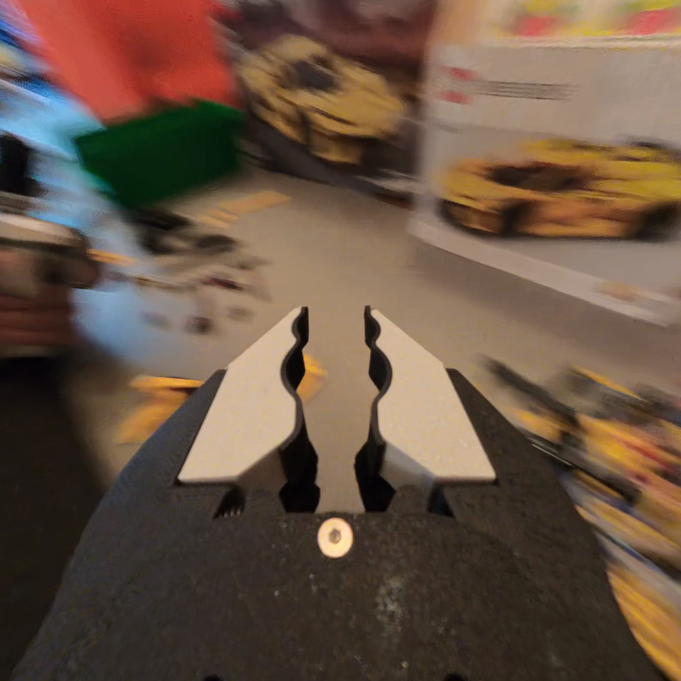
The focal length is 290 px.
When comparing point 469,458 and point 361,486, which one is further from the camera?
point 361,486

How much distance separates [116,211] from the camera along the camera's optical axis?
53.9cm

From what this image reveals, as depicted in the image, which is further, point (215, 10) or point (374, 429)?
point (215, 10)

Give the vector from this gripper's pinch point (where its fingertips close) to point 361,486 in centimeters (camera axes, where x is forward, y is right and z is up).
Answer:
(5.9, 1.6, -12.3)

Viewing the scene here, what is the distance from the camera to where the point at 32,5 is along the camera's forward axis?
57.0cm

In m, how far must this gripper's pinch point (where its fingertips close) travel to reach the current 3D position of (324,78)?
0.464

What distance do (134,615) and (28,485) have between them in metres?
0.273

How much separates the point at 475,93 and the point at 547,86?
0.060 m

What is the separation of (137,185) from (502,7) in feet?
1.829

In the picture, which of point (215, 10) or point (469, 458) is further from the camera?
point (215, 10)

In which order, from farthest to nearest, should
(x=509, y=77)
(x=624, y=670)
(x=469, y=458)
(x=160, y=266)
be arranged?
(x=160, y=266) > (x=509, y=77) > (x=469, y=458) > (x=624, y=670)

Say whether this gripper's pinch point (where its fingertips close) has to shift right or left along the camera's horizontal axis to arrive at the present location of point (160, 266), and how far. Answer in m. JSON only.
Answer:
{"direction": "left", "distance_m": 0.261}

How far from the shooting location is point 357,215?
46.3cm

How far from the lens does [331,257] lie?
39.7 centimetres

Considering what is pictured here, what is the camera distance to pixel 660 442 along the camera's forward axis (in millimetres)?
194

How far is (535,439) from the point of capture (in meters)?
0.197

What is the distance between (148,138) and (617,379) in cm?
69.8

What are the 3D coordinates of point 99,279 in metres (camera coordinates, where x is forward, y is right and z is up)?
(0.271, -0.228, 0.058)

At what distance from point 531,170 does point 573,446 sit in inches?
10.04

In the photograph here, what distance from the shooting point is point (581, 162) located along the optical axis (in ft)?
0.835

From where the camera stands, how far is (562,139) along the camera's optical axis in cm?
25.4

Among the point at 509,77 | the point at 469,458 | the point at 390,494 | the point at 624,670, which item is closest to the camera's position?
the point at 624,670

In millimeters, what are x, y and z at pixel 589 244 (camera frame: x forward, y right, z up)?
(284, 247, 96)

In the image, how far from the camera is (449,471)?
64 millimetres

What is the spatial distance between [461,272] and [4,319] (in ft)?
1.498

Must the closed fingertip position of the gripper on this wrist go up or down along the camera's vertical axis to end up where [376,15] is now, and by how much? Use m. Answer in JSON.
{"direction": "up", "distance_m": 0.380}

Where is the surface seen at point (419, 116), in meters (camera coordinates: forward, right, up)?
(0.390, 0.108, 0.305)
